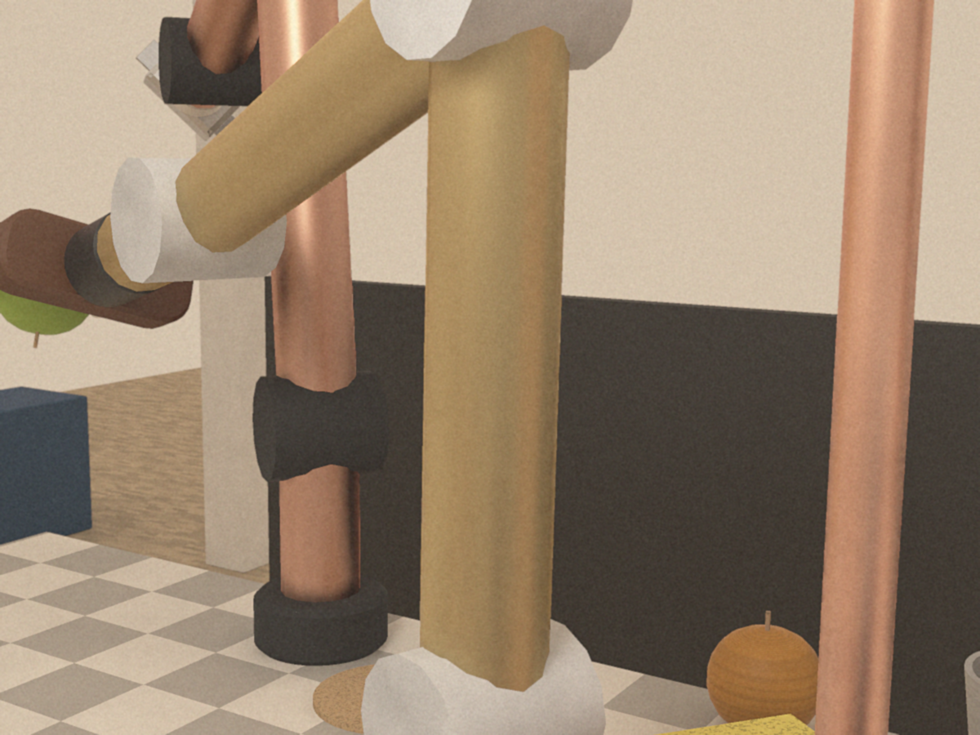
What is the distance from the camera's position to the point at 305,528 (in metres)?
0.760

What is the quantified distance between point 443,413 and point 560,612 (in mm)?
701

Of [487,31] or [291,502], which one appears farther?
[291,502]

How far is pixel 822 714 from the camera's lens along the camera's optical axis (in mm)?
413

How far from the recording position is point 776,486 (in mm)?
987

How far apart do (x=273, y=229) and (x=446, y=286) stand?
237mm

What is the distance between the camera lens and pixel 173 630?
0.814 metres

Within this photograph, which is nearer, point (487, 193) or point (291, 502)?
point (487, 193)

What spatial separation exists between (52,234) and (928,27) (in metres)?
0.510

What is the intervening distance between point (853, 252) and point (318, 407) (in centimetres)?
41.8

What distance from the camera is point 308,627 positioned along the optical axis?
751 millimetres

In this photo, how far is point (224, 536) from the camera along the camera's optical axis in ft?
10.654

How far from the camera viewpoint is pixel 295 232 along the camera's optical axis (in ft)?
2.459

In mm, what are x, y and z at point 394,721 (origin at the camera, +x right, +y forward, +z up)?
(-34, 460, -128)

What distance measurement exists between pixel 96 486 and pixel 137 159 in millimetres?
3666

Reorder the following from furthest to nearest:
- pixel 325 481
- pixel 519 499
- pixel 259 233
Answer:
pixel 325 481 → pixel 259 233 → pixel 519 499

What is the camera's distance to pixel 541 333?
1.423 ft

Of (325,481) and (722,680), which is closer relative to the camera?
(722,680)

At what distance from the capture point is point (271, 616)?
2.488 ft

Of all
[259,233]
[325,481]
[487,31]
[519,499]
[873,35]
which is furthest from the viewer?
[325,481]

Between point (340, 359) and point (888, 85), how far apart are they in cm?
44.0

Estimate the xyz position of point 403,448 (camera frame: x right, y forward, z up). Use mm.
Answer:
(-79, 1174, -75)

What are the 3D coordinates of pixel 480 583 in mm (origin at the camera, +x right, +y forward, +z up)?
(-3, 442, -75)
